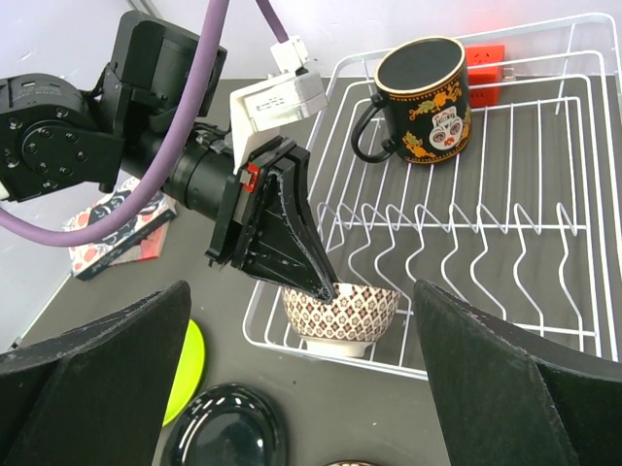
Q1. In the camera frame (x right, y up, z backward), what are the coordinates of the mug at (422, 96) if the origin is placed at the point where the gripper's fingertips meet? Use centimeters.
A1. [12.6, 17.3, -26.6]

